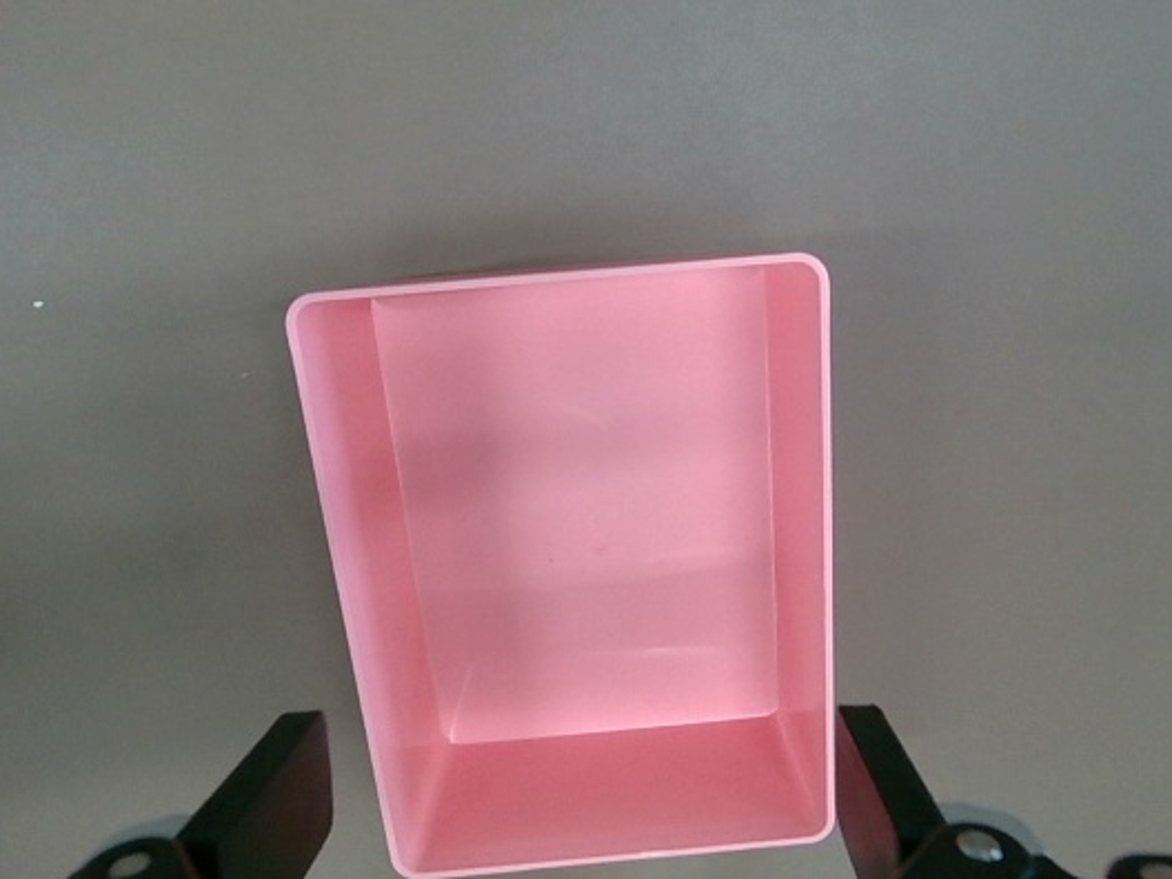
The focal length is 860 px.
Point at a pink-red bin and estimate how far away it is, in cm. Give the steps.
Position in the image: (593, 542)
Endpoints: (555, 274), (606, 860)
Span in the image = √((606 − 555)² + (860 − 274)²) = 588 px
True span ≈ 32.3 cm
Depth = focal length × true span ÷ span in the image = 860 × 32.3 ÷ 588 = 47.2 cm
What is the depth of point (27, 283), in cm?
46.0
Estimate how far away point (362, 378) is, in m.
0.457
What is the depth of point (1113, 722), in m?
0.572
